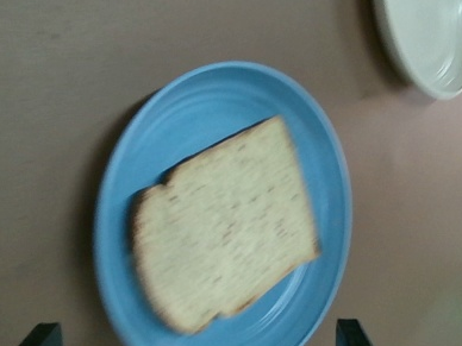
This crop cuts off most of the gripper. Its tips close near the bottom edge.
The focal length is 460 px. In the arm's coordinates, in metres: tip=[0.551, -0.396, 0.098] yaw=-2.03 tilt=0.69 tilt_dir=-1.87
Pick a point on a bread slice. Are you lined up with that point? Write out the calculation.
Bread slice: at (225, 228)
Going straight down, the gripper lands at: (100, 283)
Gap right in the image ~ 0.084 m
Gap up in the image ~ 0.019 m
Image right, in the arm's axes = (cos(yaw), sin(yaw)) = (cos(-2.03), sin(-2.03)) = (-0.443, -0.896)
Image up, in the arm's axes = (-sin(yaw), cos(yaw)) = (0.896, -0.443)
Move = gap right * image right + gap up * image up = 0.084 * (-0.443, -0.896) + 0.019 * (0.896, -0.443) = (-0.020, -0.084) m
Target = tip + move = (0.551, -0.396) + (-0.020, -0.084) = (0.531, -0.480) m
Distance to move = sqrt((-0.020)**2 + (-0.084)**2) = 0.086 m
Lined up (within 0.02 m)? 0.086 >= 0.02, so no
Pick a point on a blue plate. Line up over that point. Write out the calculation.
Blue plate: at (218, 99)
Going straight down, the gripper lands at: (100, 283)
Gap right in the image ~ 0.089 m
Gap up in the image ~ 0.102 m
Image right, in the arm's axes = (cos(yaw), sin(yaw)) = (cos(-2.03), sin(-2.03)) = (-0.443, -0.896)
Image up, in the arm's axes = (-sin(yaw), cos(yaw)) = (0.896, -0.443)
Move = gap right * image right + gap up * image up = 0.089 * (-0.443, -0.896) + 0.102 * (0.896, -0.443) = (0.052, -0.125) m
Target = tip + move = (0.551, -0.396) + (0.052, -0.125) = (0.603, -0.521) m
Distance to move = sqrt(0.052**2 + (-0.125)**2) = 0.135 m
Lined up before the move (within 0.02 m)? 0.135 >= 0.02, so no
